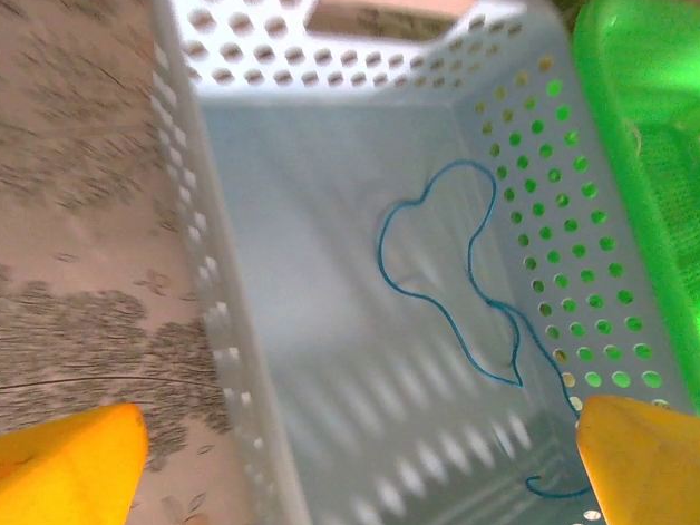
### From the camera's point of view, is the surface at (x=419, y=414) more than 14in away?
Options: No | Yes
No

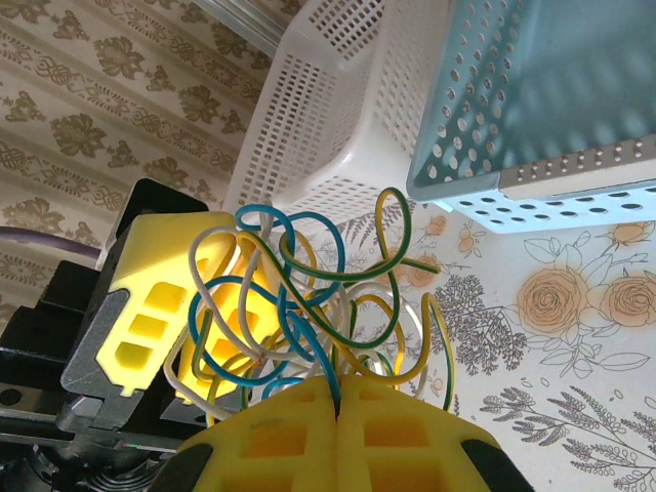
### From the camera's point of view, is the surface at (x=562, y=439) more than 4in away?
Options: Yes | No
Yes

